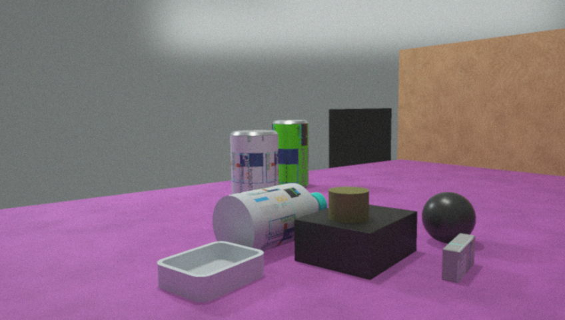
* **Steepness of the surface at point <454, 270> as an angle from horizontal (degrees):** 90
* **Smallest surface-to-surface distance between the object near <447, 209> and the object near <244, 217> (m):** 0.105
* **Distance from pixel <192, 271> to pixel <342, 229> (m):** 0.138
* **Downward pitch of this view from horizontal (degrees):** 7
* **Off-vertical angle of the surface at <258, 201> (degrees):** 55
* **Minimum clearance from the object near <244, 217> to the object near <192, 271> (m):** 0.009
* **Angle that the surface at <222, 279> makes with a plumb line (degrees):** 0
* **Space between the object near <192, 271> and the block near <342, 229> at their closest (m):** 0.042
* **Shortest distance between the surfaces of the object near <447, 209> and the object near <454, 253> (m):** 0.034
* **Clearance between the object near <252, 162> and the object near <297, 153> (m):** 0.063
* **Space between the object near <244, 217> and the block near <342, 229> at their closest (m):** 0.014
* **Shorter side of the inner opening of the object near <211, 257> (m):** 0.054
